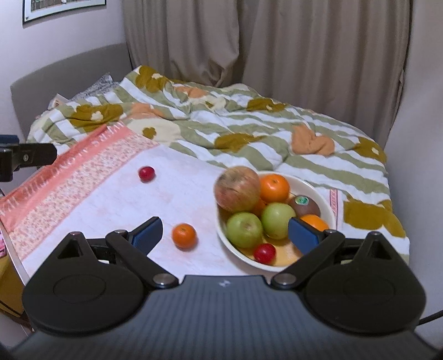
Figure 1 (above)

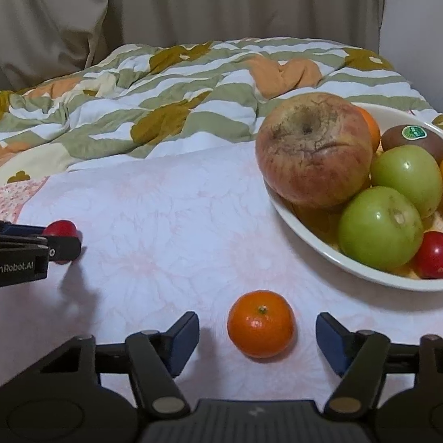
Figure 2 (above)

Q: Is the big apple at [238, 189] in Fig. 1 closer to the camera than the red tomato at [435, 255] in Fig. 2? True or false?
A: False
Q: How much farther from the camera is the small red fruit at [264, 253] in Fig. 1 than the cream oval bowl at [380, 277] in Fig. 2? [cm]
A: 10.9
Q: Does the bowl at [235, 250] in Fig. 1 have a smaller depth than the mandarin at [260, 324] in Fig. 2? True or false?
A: False
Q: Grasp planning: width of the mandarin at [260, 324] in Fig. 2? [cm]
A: 3.2
